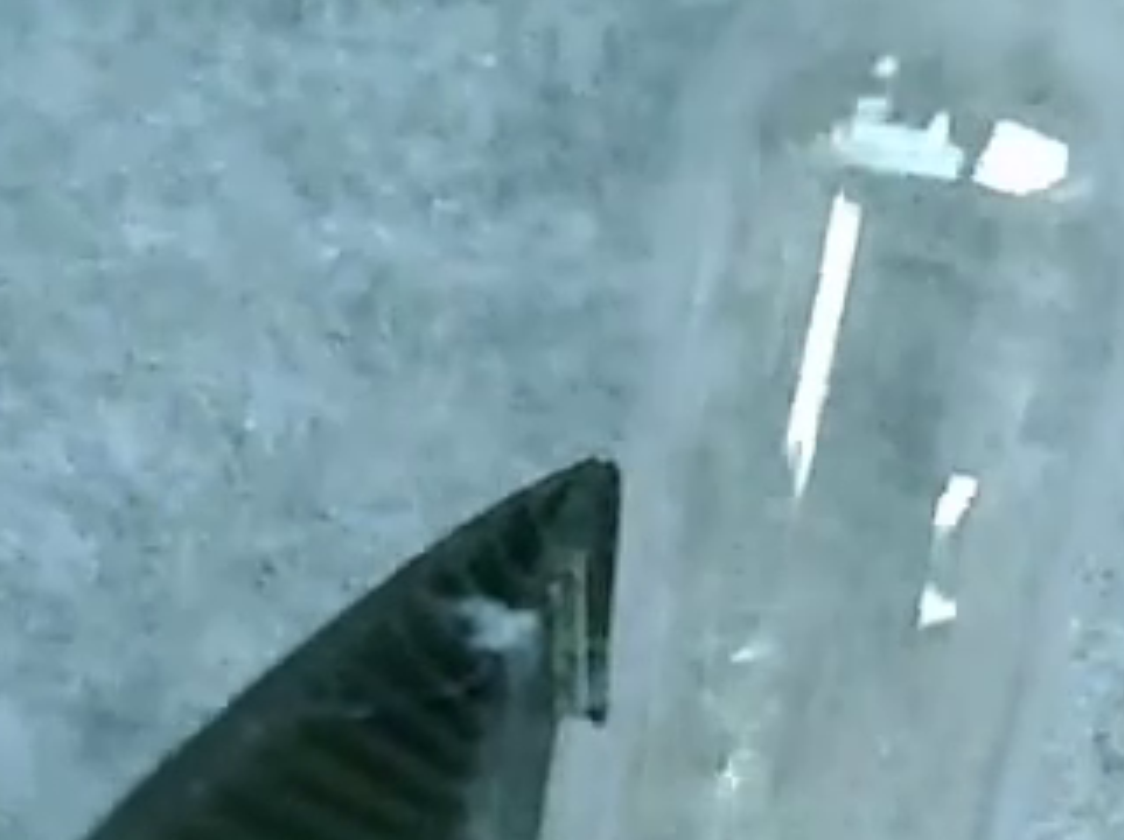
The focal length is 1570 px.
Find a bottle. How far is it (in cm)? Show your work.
Location: (915, 260)
Edge pixels: (650, 381), (1112, 461)
Size in pixels = √((1112 − 650)² + (461 − 381)²) = 469 px
Actual size ≈ 4.7 cm
Depth = focal length × actual size ÷ size in pixels = 1570 × 4.7 ÷ 469 = 15.7 cm
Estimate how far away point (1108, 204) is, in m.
0.149
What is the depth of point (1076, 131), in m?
0.147
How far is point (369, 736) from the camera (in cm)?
9.5
